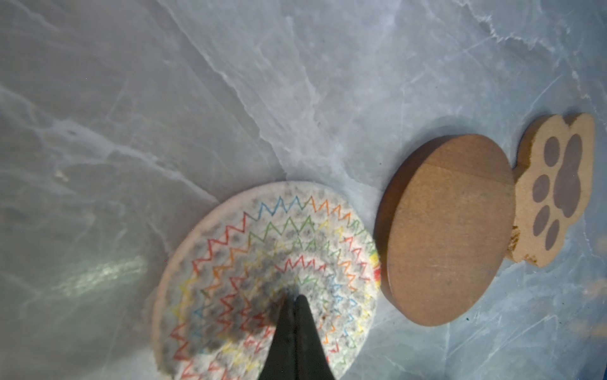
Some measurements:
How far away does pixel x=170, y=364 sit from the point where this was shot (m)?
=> 0.081 m
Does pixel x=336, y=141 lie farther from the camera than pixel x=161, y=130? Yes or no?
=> Yes
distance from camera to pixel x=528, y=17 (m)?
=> 0.135 m
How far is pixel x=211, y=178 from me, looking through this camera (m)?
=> 0.082 m
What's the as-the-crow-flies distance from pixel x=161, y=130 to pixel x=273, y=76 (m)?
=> 0.045 m
